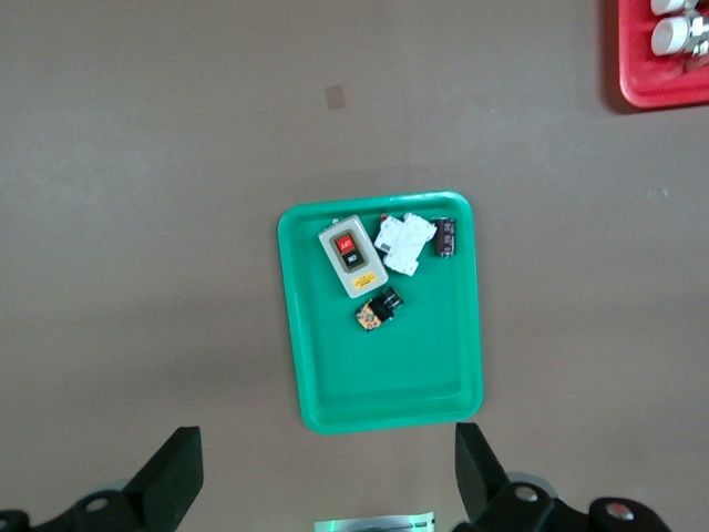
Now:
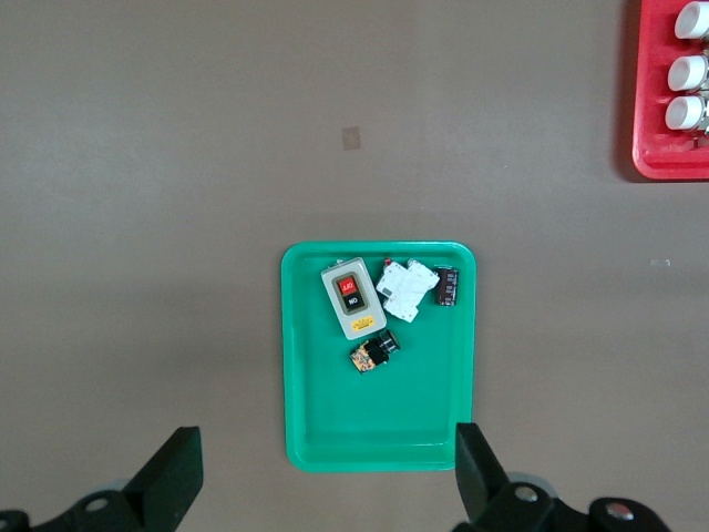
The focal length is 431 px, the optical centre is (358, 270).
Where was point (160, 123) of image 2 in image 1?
[142, 100]
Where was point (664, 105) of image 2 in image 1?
[648, 31]
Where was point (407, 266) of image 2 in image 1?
[403, 219]
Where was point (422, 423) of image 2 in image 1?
[433, 377]
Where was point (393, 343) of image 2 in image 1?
[397, 298]
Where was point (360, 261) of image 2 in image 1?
[356, 218]
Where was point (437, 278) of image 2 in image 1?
[434, 229]
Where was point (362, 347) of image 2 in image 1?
[367, 305]
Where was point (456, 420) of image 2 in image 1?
[467, 370]
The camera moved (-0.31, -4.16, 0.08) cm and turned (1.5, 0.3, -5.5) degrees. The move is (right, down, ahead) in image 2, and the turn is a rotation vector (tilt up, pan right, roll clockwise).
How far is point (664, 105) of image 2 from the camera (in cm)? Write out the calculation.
In image 1: (648, 31)
Lens distortion: small
Corrected for the turn = (648, 31) rotated by (-1.5, -0.3, 5.5) degrees = (662, 74)
Disparity in y = 74 − 105 = -31 px
Pixels from centre = 74 − 270 = -196 px
Depth = (focal length × move down − pixels from centre × move ahead) / disparity = (431 × (-4.16) − (-196) × 0.08) / (-31) = (-1792.96 − (-15.68)) / (-31) = -1777.28 / (-31) = 57.3 cm
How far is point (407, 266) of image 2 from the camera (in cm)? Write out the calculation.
In image 1: (403, 219)
Lens distortion: small
Corrected for the turn = (403, 219) rotated by (-1.5, -0.3, 5.5) degrees = (405, 235)
Disparity in y = 235 − 266 = -31 px
Pixels from centre = 235 − 270 = -35 px
Depth = (focal length × move down − pixels from centre × move ahead) / disparity = (431 × (-4.16) − (-35) × 0.08) / (-31) = (-1792.96 − (-2.8)) / (-31) = -1790.16 / (-31) = 57.7 cm
